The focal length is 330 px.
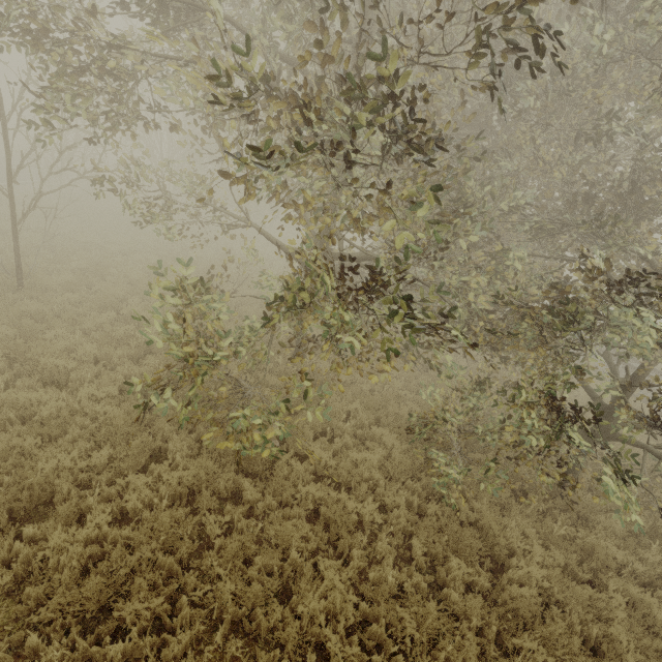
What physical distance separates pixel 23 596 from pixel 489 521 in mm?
6967

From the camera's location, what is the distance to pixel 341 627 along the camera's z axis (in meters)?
4.29

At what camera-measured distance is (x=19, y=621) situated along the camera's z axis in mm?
3924

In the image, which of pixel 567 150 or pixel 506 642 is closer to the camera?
pixel 506 642

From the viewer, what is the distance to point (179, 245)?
57.8 ft

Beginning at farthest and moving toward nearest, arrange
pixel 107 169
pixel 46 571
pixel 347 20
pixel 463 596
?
pixel 107 169, pixel 463 596, pixel 46 571, pixel 347 20

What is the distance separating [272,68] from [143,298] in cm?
868

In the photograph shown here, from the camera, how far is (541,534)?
6.52 meters

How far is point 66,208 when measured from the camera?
63.0 feet

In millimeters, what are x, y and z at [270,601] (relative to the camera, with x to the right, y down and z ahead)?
(-828, 3700, 4527)

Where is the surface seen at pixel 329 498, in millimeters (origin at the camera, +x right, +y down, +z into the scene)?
(-28, 3006, 5957)

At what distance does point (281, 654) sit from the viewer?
13.1ft

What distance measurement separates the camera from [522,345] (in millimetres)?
7652

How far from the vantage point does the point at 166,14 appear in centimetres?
591

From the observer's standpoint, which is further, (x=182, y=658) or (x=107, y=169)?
(x=107, y=169)

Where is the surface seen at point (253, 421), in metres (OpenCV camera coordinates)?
(-0.99, 1.17, 4.26)

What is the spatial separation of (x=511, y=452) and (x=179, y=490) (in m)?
7.82

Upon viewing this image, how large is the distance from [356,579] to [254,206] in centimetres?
2107

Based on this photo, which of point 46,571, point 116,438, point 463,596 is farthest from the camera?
point 116,438

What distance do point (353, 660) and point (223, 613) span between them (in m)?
1.76

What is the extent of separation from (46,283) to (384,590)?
12513mm

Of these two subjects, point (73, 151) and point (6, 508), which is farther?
point (73, 151)

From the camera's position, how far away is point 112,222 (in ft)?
59.3
